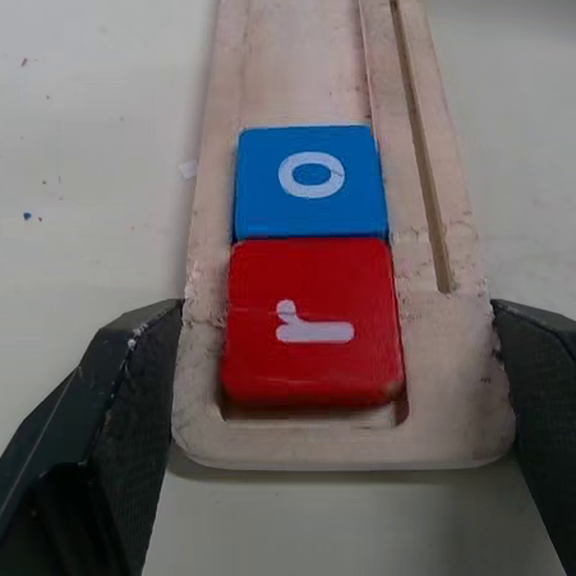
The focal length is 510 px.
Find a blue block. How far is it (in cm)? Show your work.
Location: (309, 181)
Edge pixels: (237, 183), (381, 181)
Size in pixels = √((381 - 237)² + (183 - 181)²) = 144 px
Real size ≈ 2.9 cm
Depth = focal length · real size / size in pixels = 510 · 2.9 / 144 = 10.3 cm
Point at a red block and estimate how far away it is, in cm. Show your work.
Location: (312, 326)
Edge pixels: (227, 321), (397, 321)
Size in pixels = 397 - 227 = 170 px
Real size ≈ 2.8 cm
Depth = focal length · real size / size in pixels = 510 · 2.8 / 170 = 8.4 cm
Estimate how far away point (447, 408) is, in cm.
8.1
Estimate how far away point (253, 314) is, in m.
0.09
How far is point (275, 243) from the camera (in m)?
0.10
